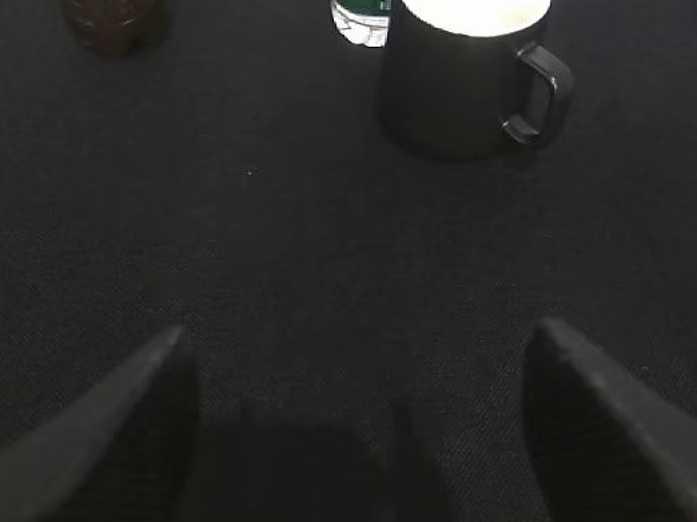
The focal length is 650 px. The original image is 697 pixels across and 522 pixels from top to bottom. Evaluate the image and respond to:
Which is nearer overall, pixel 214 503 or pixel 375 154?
pixel 214 503

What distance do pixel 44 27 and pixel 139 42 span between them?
60 millimetres

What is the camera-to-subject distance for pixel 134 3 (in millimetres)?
368

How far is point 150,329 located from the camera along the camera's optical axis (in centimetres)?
28.0

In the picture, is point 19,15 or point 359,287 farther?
point 19,15

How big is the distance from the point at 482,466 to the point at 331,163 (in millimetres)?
163

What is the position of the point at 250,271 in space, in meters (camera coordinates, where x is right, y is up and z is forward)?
(-0.044, -0.005, 0.297)

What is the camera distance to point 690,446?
0.08 metres

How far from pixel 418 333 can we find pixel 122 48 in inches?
9.47

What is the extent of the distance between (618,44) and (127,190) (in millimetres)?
291

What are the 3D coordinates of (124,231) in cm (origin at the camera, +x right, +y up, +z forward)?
(-10.4, 1.4, 31.0)

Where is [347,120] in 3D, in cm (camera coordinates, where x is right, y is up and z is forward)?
(0.0, 7.5, 34.9)

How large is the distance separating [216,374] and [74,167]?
13.9 cm

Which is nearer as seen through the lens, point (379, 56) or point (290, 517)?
point (290, 517)

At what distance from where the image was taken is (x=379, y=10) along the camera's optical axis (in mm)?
372

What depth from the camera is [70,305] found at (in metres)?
0.29

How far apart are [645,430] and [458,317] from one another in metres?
0.20

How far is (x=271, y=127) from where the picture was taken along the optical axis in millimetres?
347

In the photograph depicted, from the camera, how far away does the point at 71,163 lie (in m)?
0.33

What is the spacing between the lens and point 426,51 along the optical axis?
0.976ft

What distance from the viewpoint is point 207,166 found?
13.07 inches
